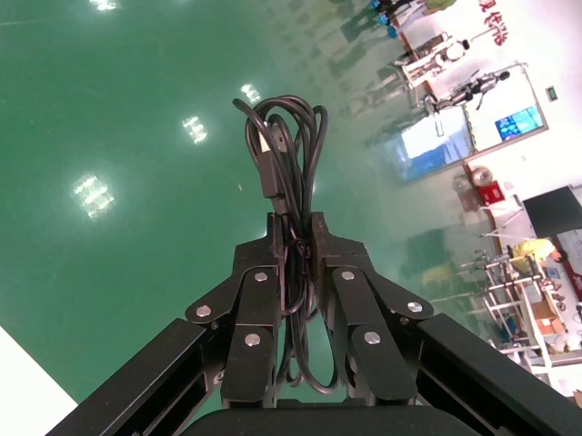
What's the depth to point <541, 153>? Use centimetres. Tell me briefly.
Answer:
The depth is 491.3 centimetres.
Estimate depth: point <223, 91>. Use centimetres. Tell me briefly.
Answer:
It's about 90.6 centimetres away.
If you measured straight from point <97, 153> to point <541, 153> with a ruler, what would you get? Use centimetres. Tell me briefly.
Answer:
They're about 550.0 centimetres apart.
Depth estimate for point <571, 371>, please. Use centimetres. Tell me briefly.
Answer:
Its depth is about 364.7 centimetres.
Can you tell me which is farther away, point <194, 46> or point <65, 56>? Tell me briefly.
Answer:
Point <194, 46> is the farther one.
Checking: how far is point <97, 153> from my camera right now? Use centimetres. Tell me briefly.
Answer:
I'd estimate 56.3 centimetres.
